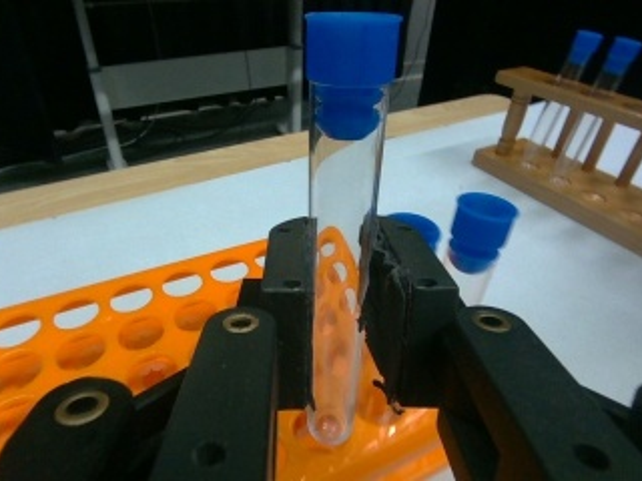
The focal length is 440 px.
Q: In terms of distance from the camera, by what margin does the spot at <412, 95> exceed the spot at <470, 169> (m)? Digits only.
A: 2.103
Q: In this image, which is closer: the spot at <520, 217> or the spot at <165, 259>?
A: spot at <165, 259>
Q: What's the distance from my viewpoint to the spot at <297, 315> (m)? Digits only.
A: 0.078
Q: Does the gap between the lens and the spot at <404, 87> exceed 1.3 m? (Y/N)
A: Y
